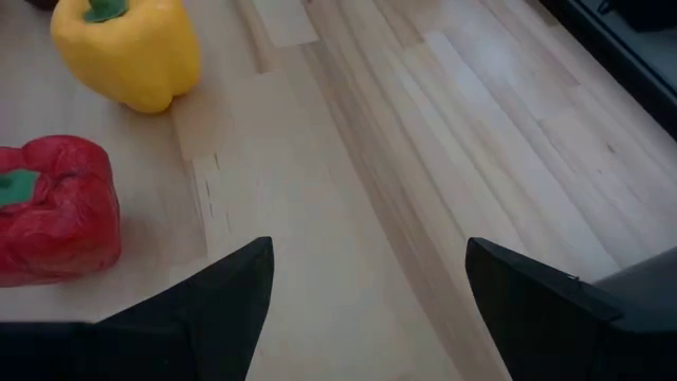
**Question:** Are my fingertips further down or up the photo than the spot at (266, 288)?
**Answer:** up

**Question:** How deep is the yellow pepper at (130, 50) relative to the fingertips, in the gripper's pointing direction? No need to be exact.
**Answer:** 0.12m

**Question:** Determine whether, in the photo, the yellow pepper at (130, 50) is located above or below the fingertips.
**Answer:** above

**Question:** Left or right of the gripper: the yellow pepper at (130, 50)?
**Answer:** left

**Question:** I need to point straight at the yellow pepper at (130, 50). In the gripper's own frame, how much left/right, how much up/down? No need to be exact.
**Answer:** 0.13m to the left and 0.06m up

